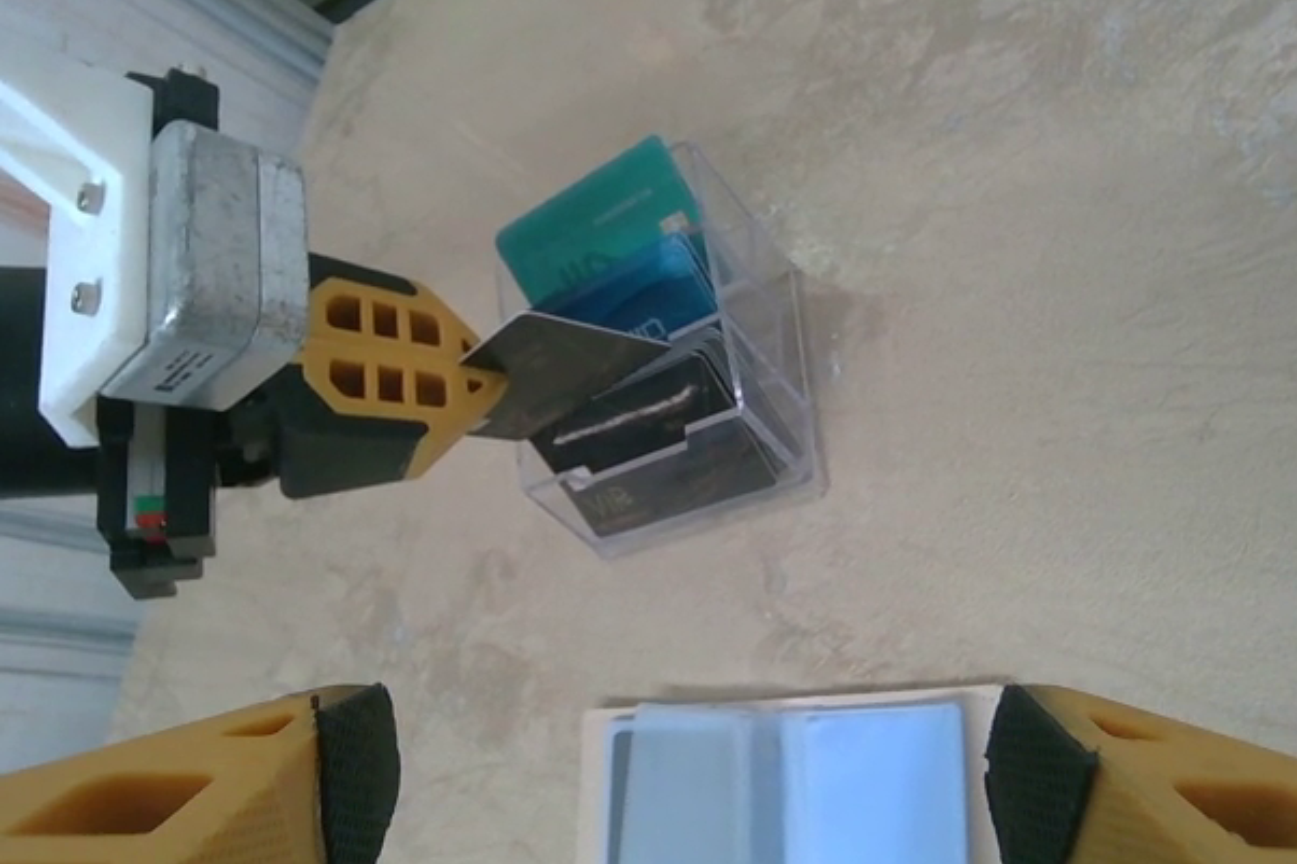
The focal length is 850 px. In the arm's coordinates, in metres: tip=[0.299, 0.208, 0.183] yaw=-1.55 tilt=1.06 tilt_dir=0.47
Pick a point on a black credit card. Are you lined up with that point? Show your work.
Black credit card: at (556, 360)
Spot straight below the gripper: (1102, 775)
Gap right in the image: about -0.113 m
Gap up in the image: about 0.117 m
Image right, in the arm's axes = (cos(yaw), sin(yaw)) = (cos(-1.55), sin(-1.55)) = (0.021, -1.000)
Image up, in the arm's axes = (-sin(yaw), cos(yaw)) = (1.000, 0.021)
Move = gap right * image right + gap up * image up = -0.113 * (0.021, -1.000) + 0.117 * (1.000, 0.021) = (0.115, 0.115) m
Target = tip + move = (0.299, 0.208) + (0.115, 0.115) = (0.414, 0.323) m
Length of the move = sqrt(0.115^2 + 0.115^2) = 0.163 m
Lined up (within 0.02 m)? 0.163 >= 0.02, so no
